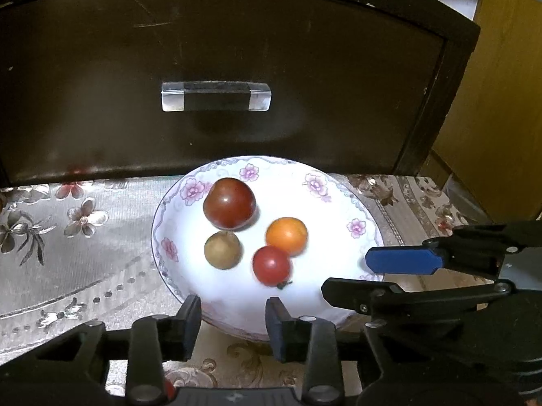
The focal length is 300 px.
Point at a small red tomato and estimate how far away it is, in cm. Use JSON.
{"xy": [271, 266], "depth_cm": 20.9}
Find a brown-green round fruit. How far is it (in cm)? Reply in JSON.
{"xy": [223, 249], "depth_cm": 21.5}
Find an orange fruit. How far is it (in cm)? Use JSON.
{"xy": [286, 235], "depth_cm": 22.7}
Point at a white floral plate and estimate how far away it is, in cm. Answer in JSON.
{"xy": [333, 203], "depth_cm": 26.6}
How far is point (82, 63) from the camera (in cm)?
19.5
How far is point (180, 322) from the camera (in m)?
0.109
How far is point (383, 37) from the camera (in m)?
0.206
